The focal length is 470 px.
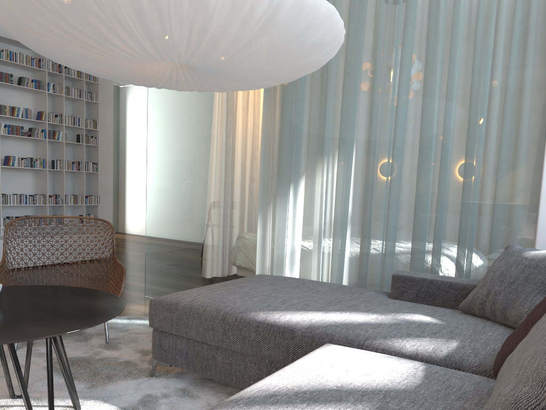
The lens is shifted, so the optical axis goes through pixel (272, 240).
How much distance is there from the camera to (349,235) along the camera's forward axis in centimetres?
295

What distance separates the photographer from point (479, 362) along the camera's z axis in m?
1.54

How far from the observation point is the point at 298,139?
310 centimetres

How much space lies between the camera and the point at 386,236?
111 inches

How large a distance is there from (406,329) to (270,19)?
1.24m

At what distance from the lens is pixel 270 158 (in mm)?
3233

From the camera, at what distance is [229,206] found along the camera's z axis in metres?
3.46

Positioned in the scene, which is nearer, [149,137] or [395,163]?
[395,163]

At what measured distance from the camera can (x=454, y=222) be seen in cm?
260

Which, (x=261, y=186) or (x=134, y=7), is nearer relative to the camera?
(x=134, y=7)

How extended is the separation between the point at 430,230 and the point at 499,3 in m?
1.22

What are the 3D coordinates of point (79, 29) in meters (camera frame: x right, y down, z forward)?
(-0.67, -0.73, 1.63)

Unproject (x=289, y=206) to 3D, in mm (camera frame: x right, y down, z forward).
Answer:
(110, -226, 3178)

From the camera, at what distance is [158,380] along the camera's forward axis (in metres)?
2.29

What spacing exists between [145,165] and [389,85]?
6650 mm

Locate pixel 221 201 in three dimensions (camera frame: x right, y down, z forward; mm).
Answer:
(-381, -288, 3494)

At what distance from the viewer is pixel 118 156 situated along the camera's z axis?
9.01 meters

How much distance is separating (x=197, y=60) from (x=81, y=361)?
1.65 m

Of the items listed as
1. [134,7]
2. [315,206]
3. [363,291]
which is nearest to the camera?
[134,7]

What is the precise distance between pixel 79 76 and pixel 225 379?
4.73 meters

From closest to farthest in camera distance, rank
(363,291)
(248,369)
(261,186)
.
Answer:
(248,369), (363,291), (261,186)

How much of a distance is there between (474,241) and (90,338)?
90.5 inches

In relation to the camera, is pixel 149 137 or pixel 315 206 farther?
pixel 149 137
